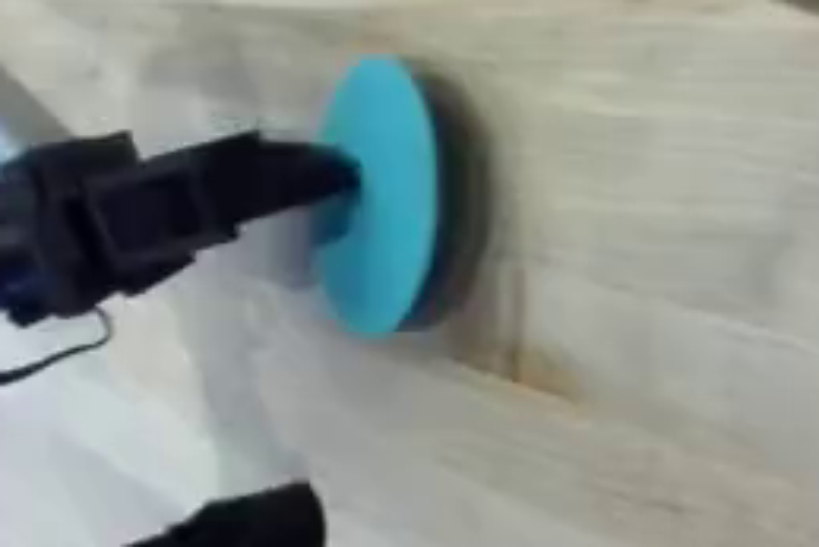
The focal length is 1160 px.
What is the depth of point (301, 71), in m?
0.537
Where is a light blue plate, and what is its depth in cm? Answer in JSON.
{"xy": [377, 229], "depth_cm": 48.9}
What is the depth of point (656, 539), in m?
0.414
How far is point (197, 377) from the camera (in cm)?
63.2
